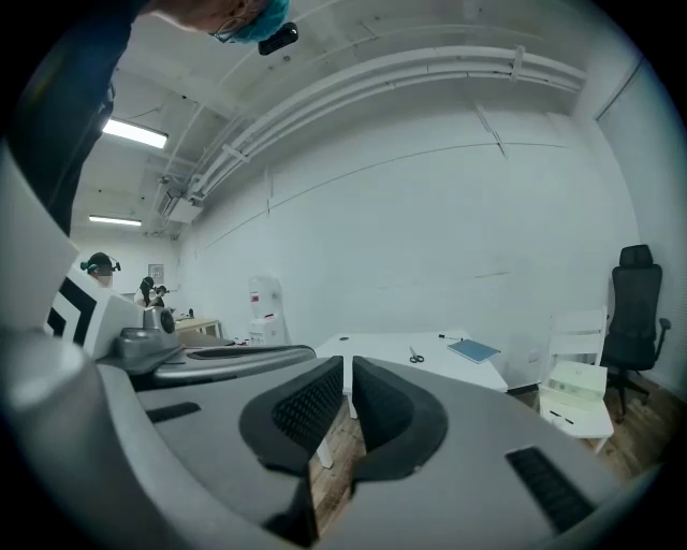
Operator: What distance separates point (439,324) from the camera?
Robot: 1102 mm
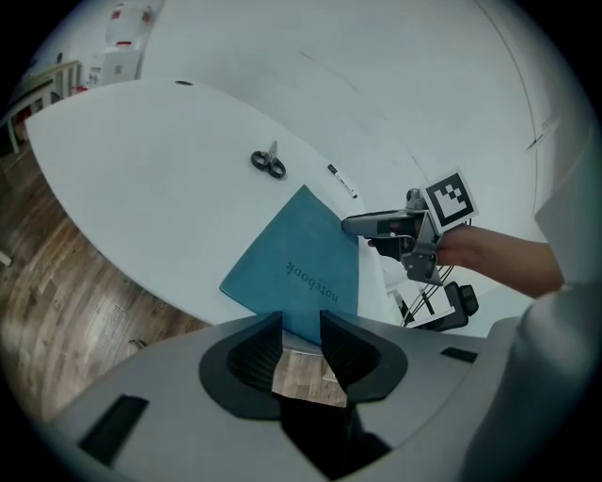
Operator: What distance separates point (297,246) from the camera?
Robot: 157 mm
